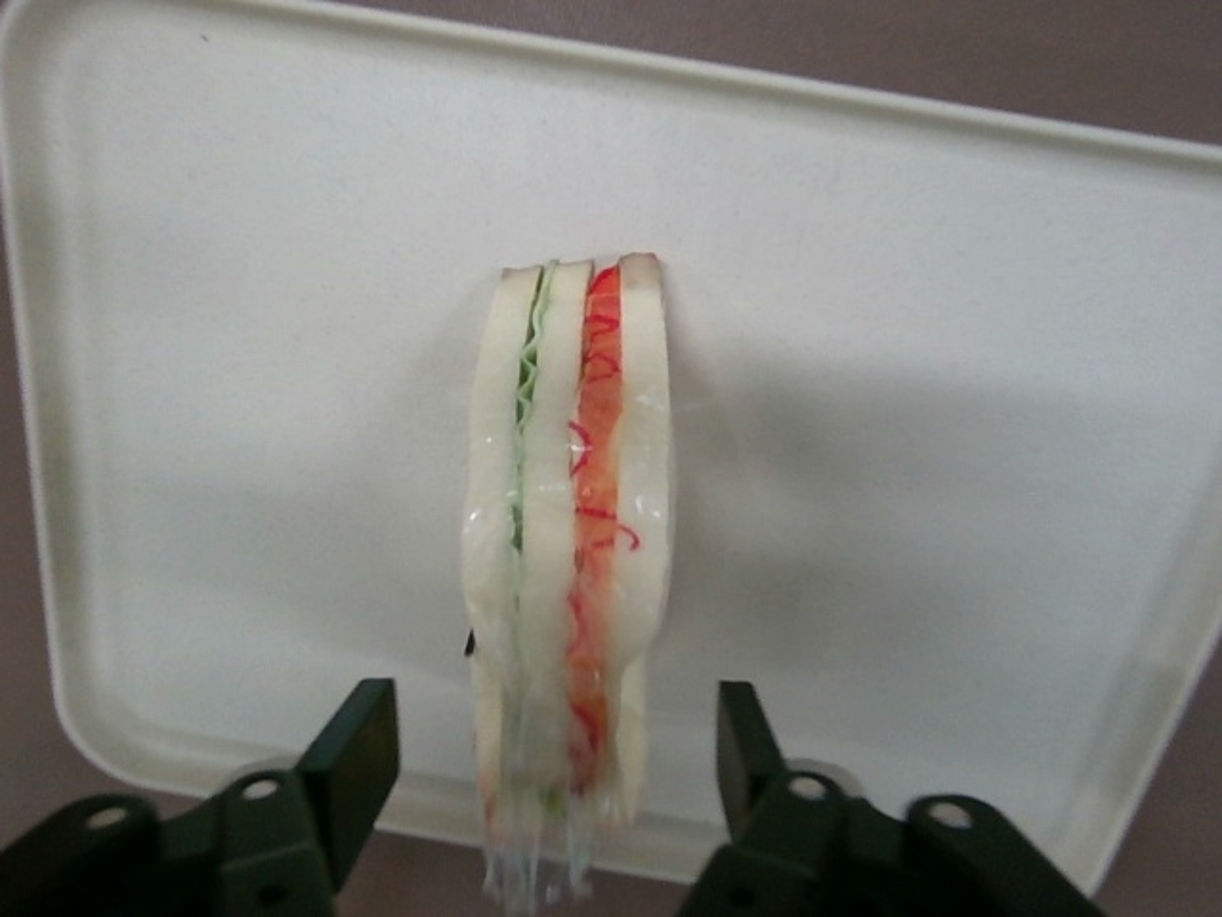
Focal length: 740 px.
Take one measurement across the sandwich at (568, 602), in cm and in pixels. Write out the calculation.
Physical span ≈ 16.3 cm
Opposite edges: (568, 262), (568, 881)
Span in pixels = 881 − 262 = 619 px
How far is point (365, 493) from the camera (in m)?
0.244
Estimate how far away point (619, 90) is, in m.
0.202
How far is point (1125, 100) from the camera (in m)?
0.195
